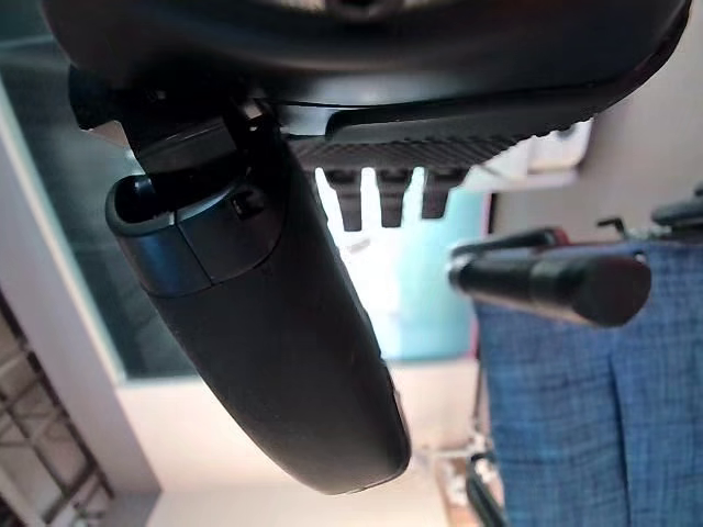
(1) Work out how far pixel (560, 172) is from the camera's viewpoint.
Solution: approx. 38.8 in
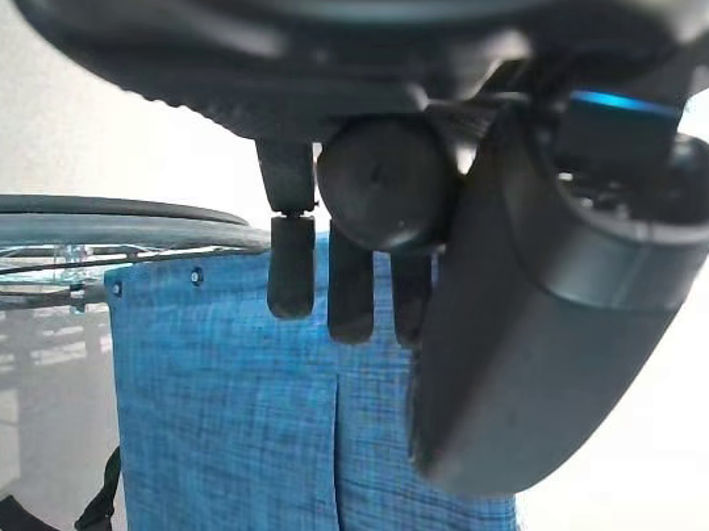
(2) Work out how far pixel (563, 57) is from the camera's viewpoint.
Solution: approx. 1.9 in
